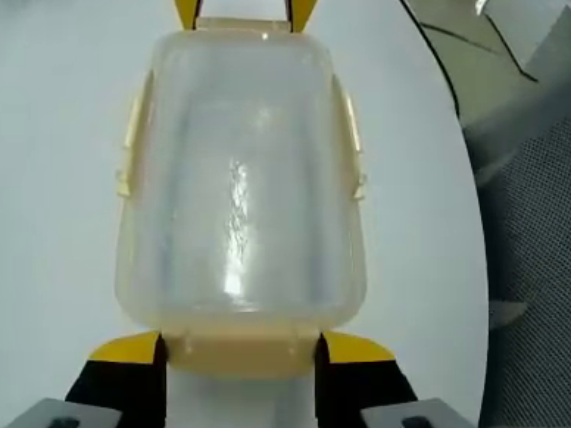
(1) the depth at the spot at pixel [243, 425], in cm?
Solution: 17.0 centimeters
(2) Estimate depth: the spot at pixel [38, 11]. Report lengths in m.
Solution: 0.294 meters
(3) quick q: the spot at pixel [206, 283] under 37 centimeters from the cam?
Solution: yes
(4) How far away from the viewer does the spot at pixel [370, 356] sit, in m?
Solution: 0.092 meters
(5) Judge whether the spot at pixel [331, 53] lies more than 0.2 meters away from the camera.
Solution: yes
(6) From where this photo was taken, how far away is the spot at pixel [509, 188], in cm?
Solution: 26.0 centimeters
